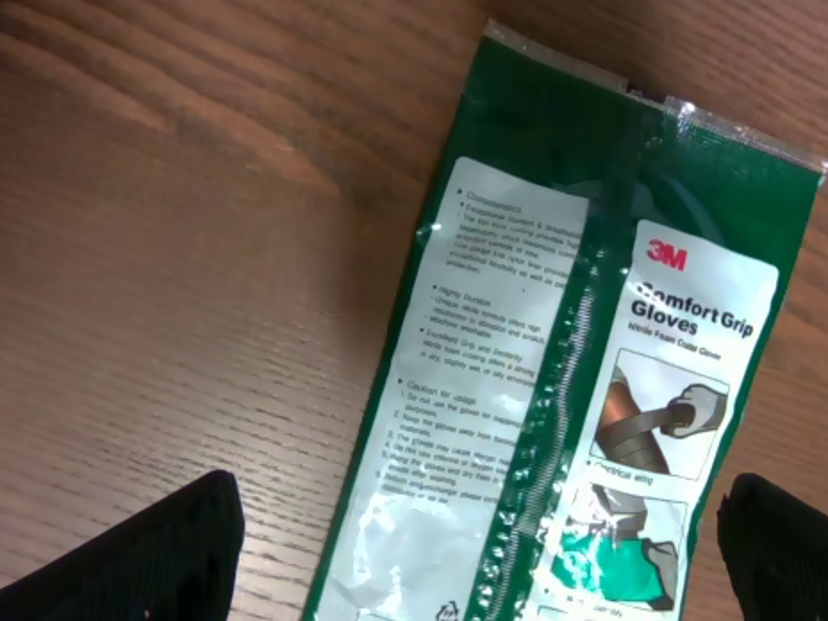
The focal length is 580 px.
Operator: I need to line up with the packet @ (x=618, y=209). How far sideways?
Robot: For the packet @ (x=618, y=209): 5.1 cm to the right.
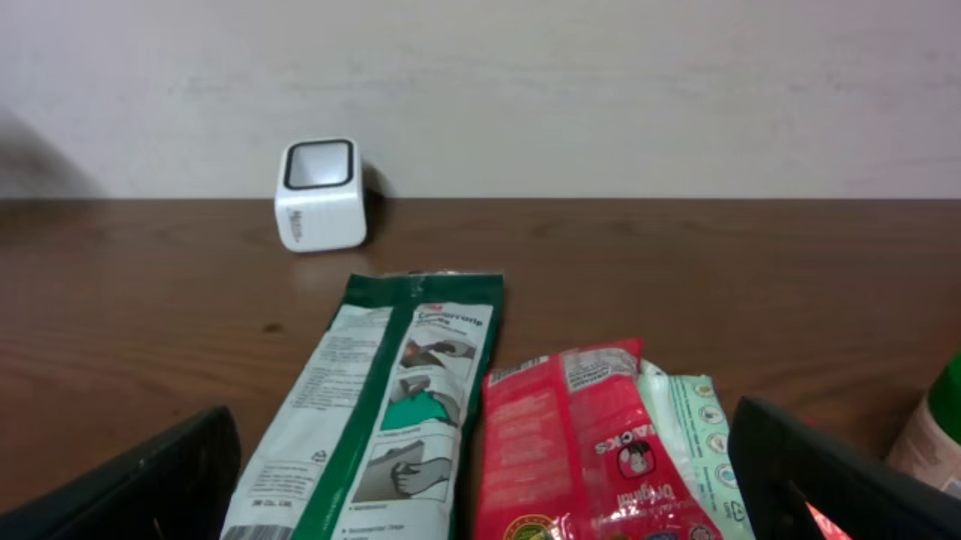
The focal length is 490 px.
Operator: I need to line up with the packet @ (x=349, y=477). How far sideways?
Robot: For the packet @ (x=349, y=477): 6.9 cm to the left.
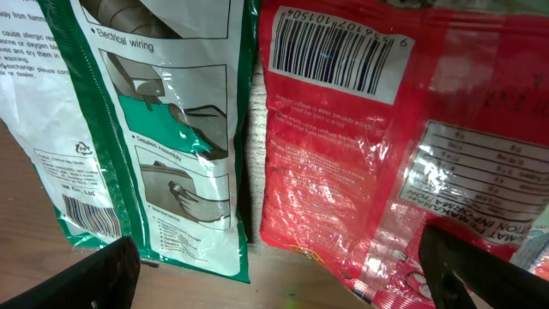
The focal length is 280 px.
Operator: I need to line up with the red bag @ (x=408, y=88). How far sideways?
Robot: For the red bag @ (x=408, y=88): 3.9 cm to the right.
